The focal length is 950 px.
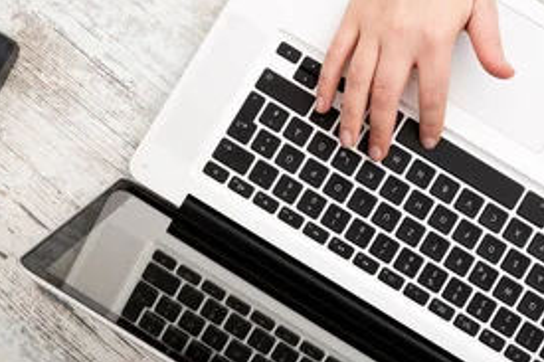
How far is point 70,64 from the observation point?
0.72 meters

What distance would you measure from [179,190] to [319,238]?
0.11 meters

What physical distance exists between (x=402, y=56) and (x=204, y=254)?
0.66 ft

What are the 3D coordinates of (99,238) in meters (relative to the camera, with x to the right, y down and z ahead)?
(-0.12, 0.04, 0.68)

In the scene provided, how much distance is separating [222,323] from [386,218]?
5.5 inches

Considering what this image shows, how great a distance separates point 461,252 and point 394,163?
8 centimetres

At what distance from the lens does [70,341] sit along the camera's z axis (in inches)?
28.7

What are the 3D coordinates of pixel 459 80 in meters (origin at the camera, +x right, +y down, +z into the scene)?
(0.14, -0.07, 0.70)

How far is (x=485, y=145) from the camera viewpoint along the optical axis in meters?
0.69

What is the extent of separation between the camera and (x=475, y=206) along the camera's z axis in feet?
2.25

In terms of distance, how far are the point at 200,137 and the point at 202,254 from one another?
0.28ft

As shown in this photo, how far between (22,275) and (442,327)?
1.04 ft

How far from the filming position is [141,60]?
72cm

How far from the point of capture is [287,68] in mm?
688

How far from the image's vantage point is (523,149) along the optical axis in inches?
27.0

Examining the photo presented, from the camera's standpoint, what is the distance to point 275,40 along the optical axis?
69 centimetres

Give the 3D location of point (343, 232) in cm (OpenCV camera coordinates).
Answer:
(5, 4, 69)

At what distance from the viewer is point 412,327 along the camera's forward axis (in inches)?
26.9
